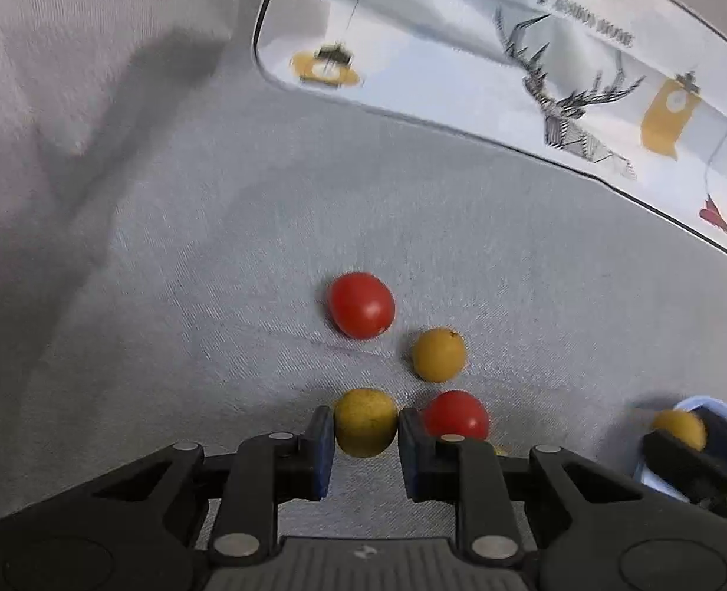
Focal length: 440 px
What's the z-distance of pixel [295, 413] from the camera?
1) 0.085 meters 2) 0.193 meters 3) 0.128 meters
2
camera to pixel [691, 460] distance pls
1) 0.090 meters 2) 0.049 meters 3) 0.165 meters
3
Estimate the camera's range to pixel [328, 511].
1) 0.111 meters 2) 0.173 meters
2
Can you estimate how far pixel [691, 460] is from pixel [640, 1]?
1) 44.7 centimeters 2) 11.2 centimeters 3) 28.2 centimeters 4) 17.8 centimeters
1
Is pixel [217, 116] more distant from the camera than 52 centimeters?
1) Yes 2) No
2
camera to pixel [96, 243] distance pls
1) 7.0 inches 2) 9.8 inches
1
